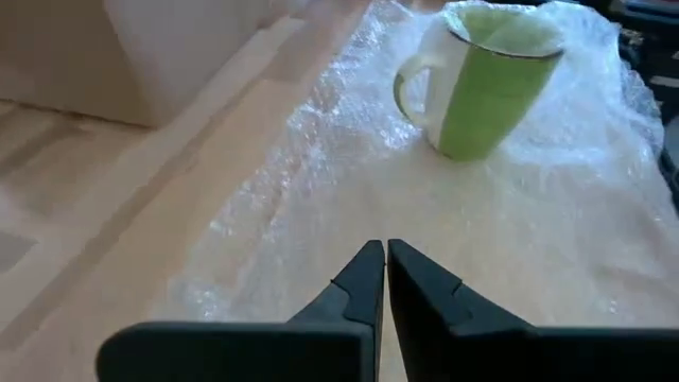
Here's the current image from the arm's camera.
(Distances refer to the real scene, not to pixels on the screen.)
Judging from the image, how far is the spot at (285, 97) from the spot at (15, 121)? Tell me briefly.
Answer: Best guess: 233 mm.
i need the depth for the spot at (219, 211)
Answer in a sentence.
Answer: I'd estimate 246 mm.
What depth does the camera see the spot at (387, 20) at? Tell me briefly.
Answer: 491 mm, roughly.
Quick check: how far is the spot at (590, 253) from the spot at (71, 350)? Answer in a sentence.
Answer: The distance is about 334 mm.
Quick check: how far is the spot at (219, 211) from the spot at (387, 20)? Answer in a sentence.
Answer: I get 390 mm.
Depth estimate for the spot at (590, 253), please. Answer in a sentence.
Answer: Its depth is about 248 mm.
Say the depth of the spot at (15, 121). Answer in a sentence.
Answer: It's about 292 mm away.
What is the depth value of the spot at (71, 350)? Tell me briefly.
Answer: Roughly 179 mm.
